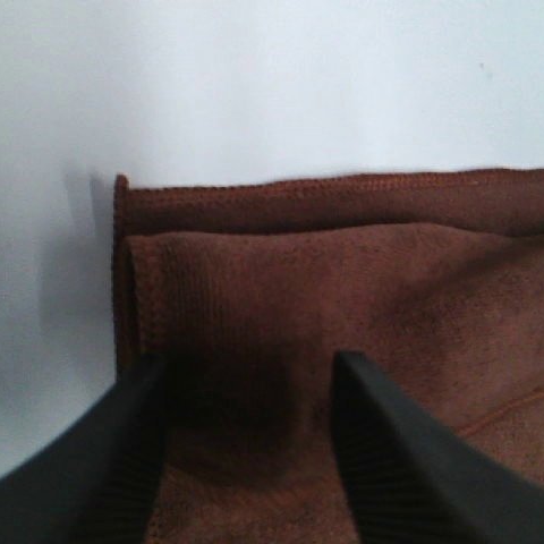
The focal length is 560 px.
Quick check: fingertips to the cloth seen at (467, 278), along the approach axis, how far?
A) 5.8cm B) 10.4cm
A)
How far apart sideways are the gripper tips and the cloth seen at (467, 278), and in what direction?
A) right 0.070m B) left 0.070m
A)
